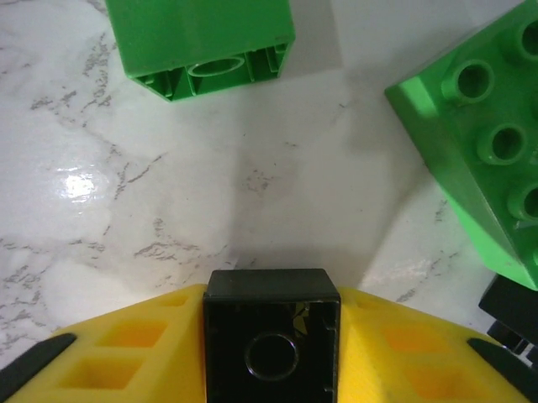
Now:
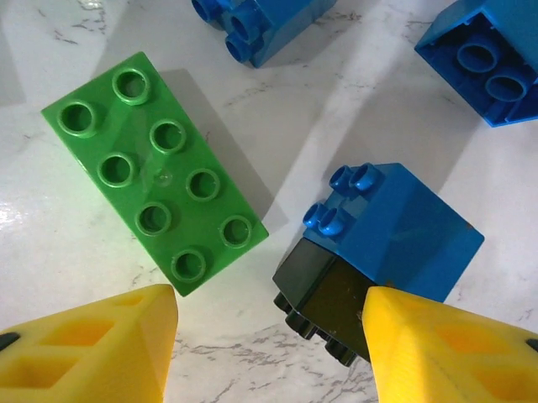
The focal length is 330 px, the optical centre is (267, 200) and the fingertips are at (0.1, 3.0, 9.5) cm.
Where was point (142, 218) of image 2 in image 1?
[527, 201]
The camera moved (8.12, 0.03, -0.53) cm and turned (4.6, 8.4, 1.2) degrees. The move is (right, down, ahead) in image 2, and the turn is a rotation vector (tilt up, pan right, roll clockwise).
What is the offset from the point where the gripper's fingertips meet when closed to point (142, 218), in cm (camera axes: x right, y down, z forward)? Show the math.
In image 1: (527, 201)
Lens distortion: small
Without the rotation = (527, 201) rotated by (-4.6, -8.4, -1.2) degrees = (457, 222)
Parallax in x = 457 - 142 = 315 px
Pixels from centre = 457 - 267 = 190 px
Depth = (focal length * move right - pixels from centre * move ahead) / parallax = (330 * 8.12 - 190 * (-0.53)) / 315 = (2679.6 - (-100.7)) / 315 = 2780.3 / 315 = 8.8 cm
Right of the camera = (x - centre x) * depth / focal length = (142 - 267) * 8.8 / 330 = -3.3 cm
Down from the camera = (y - centre y) * depth / focal length = (218 - 200) * 8.8 / 330 = 0.5 cm
Offset = (right, down, depth) - fingertips = (-3.3, 0.5, 8.8) - (0.1, 3.0, 9.5) = (-3.4, -2.5, -0.7) cm
Would closing now pinch that exact spot? no
